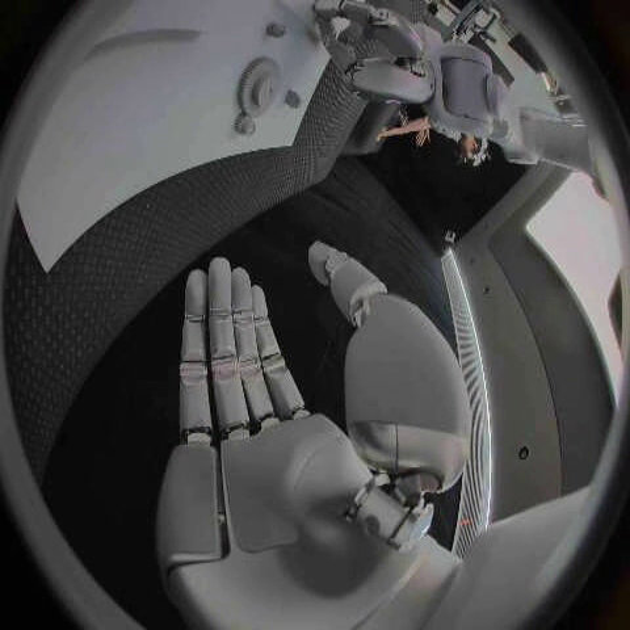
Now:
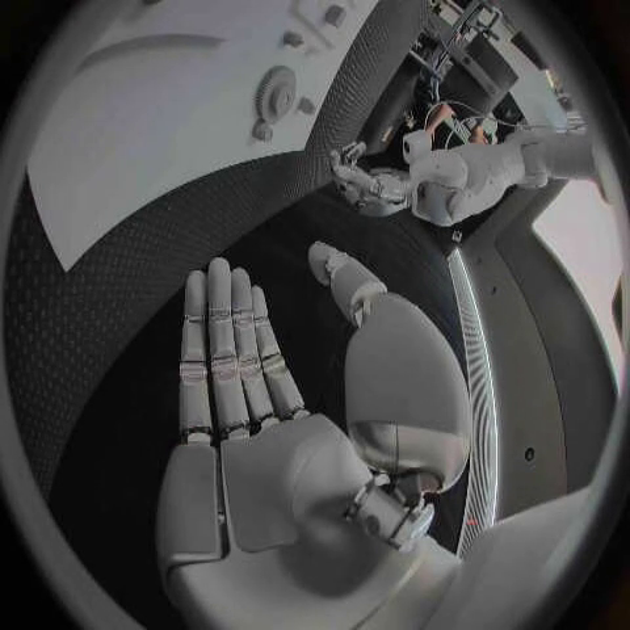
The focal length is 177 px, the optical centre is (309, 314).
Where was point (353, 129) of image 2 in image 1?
[345, 127]
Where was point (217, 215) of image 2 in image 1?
[201, 212]
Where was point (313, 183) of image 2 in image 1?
[303, 180]
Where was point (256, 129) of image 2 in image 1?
[238, 122]
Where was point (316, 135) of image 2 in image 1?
[306, 131]
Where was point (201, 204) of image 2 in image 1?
[183, 200]
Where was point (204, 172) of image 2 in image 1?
[185, 167]
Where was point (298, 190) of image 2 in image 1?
[288, 188]
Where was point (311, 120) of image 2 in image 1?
[299, 114]
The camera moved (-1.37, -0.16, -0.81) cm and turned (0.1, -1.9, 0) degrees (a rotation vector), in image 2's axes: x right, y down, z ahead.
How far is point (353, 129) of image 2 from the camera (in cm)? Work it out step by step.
Match in image 1: (345, 127)
Lens distortion: too large to triangulate
Depth by eye ≈ 46.2 cm
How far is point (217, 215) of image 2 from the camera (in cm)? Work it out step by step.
Match in image 1: (201, 212)
Lens distortion: too large to triangulate
Depth by eye ≈ 22.4 cm
